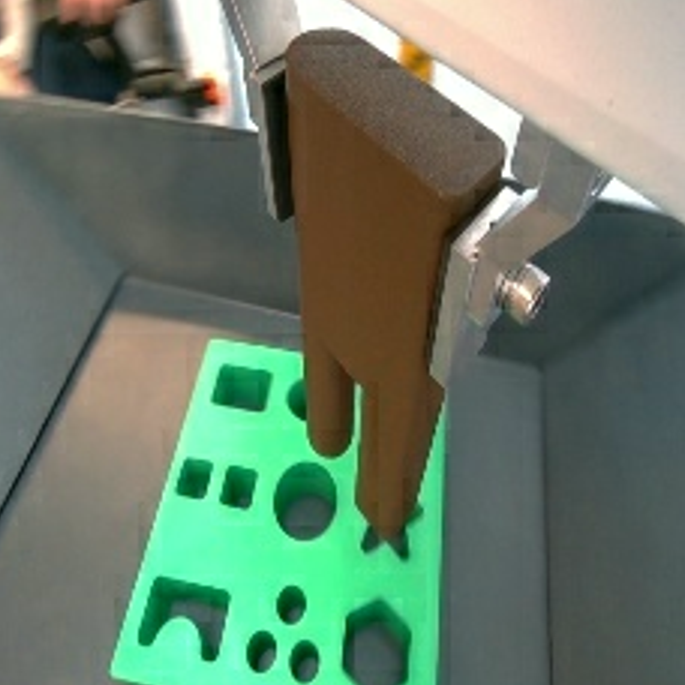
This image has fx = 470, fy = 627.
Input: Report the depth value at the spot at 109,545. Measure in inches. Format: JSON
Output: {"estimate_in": 16.5}
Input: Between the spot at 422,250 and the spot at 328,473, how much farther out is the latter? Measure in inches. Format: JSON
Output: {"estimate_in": 11.2}
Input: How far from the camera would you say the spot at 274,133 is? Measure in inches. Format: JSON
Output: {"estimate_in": 5.6}
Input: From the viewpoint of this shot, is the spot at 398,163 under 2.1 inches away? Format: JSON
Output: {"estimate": false}
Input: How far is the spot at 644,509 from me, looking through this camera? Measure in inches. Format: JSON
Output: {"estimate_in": 14.1}
